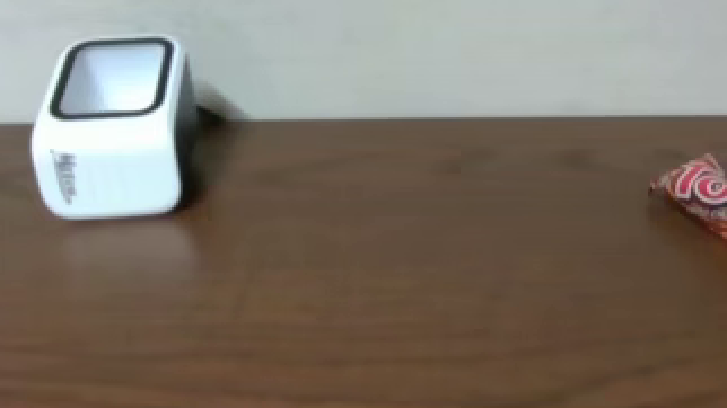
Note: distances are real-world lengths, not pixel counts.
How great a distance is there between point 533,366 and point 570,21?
1.054ft

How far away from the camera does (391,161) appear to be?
55.5cm

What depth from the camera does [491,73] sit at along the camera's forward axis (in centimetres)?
59.3

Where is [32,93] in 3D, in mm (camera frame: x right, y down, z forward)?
(-271, -91, 648)

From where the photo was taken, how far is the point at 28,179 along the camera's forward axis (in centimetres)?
56.7

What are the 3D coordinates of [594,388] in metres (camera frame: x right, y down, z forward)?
(0.109, 0.087, 0.330)

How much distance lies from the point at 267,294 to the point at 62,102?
19.8 centimetres

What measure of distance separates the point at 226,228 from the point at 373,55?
0.20m

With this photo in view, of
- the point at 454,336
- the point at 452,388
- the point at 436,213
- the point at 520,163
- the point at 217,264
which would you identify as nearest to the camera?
the point at 452,388

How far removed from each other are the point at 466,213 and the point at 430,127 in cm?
14.0

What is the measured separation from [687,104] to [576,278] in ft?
0.87

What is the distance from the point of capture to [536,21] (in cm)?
56.7

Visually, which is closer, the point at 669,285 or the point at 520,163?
the point at 669,285

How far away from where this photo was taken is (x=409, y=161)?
0.55 meters

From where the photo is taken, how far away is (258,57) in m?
0.61

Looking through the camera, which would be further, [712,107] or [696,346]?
[712,107]

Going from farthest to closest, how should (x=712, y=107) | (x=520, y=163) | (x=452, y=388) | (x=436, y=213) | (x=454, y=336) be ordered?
(x=712, y=107) > (x=520, y=163) > (x=436, y=213) > (x=454, y=336) > (x=452, y=388)

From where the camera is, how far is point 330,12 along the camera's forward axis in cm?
58.3

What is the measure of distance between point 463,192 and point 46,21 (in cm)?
36.2

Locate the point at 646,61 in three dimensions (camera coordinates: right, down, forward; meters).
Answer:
(0.230, -0.115, 0.572)

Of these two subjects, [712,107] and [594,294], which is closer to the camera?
[594,294]

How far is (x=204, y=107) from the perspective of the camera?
0.64 m

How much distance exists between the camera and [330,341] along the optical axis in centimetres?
37.8
